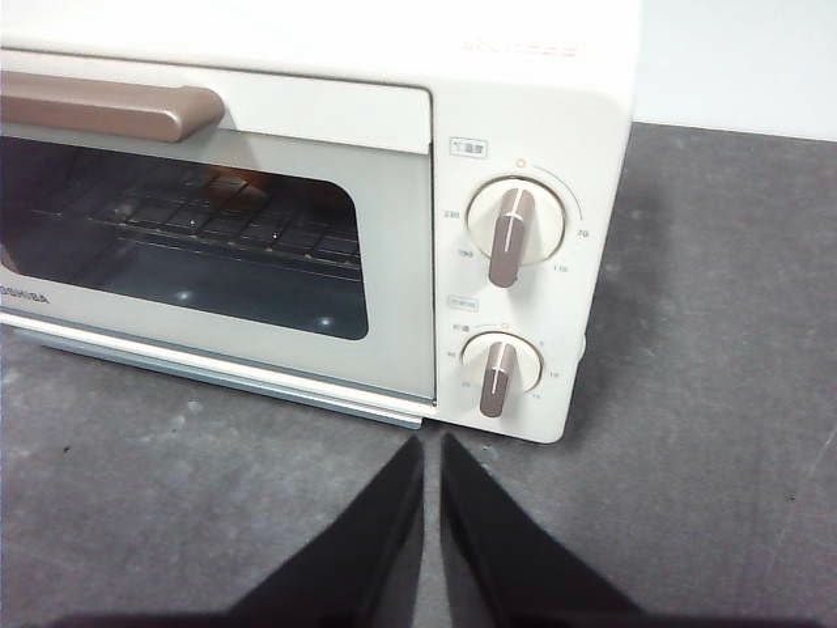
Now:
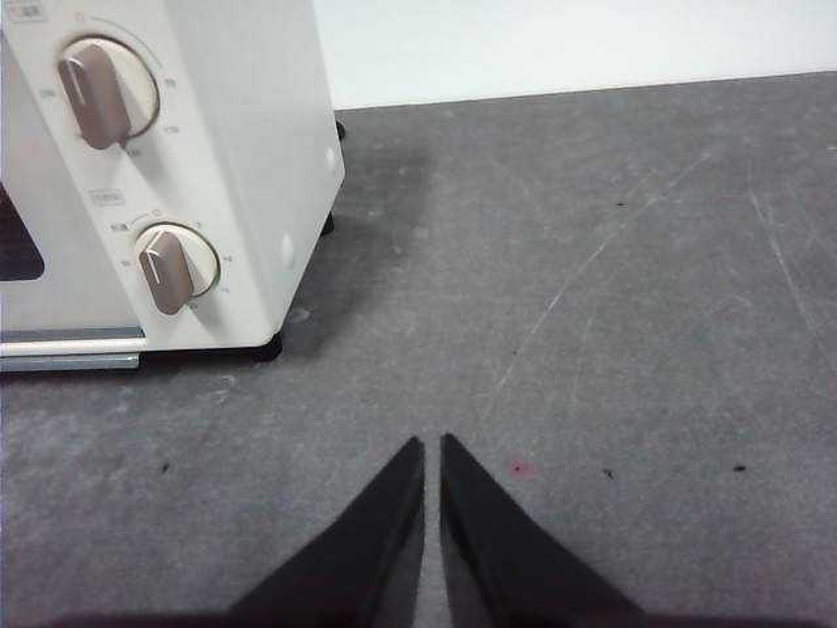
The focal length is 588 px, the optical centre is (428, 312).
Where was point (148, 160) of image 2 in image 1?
[522, 285]
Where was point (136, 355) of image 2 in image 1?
[420, 419]
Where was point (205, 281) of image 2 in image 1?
[523, 388]
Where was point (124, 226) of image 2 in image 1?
[466, 328]
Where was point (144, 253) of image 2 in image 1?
[492, 369]
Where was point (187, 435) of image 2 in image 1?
hidden
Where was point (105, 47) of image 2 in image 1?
[535, 194]
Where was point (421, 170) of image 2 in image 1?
[657, 219]
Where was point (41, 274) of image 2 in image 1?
[360, 338]
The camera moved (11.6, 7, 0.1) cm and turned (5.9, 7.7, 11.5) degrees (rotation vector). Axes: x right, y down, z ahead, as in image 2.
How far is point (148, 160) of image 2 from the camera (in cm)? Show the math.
In image 1: (522, 285)
Lens distortion: small
Corrected for the turn = (522, 285) rotated by (-5.9, -7.7, -11.5) degrees = (441, 335)
Parallax in x = 441 - 148 = 293 px
Pixels from centre = 441 - 428 = 13 px
Depth = (focal length * move right - pixels from centre * move ahead) / parallax = (588 * 11.6 - 13 * 0.1) / 293 = (6820.8 - 1.3) / 293 = 6819.5 / 293 = 23.3 cm
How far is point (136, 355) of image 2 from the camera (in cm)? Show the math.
In image 1: (420, 419)
Lens distortion: small
Corrected for the turn = (420, 419) rotated by (-5.9, -7.7, -11.5) degrees = (368, 491)
Parallax in x = 368 - 136 = 232 px
Pixels from centre = 368 - 428 = -60 px
Depth = (focal length * move right - pixels from centre * move ahead) / parallax = (588 * 11.6 - (-60) * 0.1) / 232 = (6820.8 - (-6)) / 232 = 6826.8 / 232 = 29.4 cm
